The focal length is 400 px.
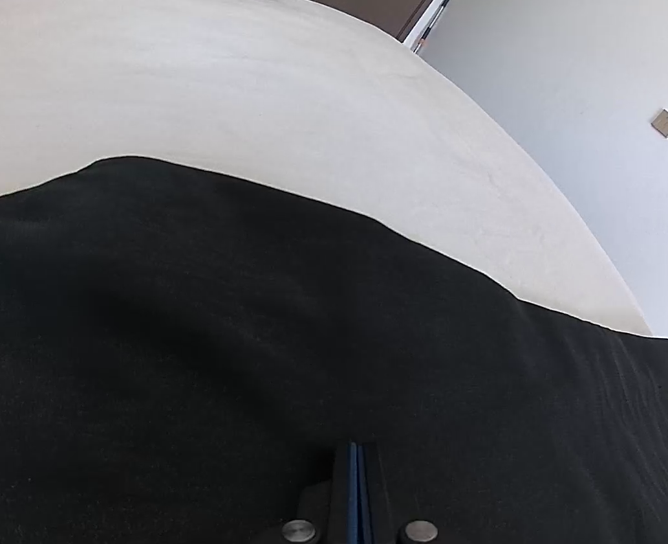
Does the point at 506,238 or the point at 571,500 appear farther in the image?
the point at 506,238

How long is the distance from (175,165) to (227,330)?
0.293 ft

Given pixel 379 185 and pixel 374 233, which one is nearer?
pixel 374 233

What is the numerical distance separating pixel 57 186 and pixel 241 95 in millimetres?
163

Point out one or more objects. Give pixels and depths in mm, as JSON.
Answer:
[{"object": "white bed", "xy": [152, 83], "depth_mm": 222}]

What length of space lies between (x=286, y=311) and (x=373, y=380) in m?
0.037

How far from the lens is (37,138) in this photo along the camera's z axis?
0.145 meters

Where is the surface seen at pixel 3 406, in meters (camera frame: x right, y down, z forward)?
(-0.085, 0.029, 0.072)

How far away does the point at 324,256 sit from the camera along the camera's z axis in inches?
6.23

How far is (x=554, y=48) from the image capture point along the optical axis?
1.429 meters

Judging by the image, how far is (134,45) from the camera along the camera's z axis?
26.6cm

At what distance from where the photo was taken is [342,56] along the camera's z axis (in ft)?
1.620

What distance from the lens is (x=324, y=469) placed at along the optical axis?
0.334 feet

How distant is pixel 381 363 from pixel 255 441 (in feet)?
0.177

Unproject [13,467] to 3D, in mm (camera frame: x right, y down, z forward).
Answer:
(-78, 41, 64)

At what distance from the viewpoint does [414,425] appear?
0.124 metres

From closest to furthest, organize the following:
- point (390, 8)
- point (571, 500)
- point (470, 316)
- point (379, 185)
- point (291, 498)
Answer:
point (291, 498) → point (571, 500) → point (470, 316) → point (379, 185) → point (390, 8)

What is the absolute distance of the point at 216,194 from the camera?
0.158m
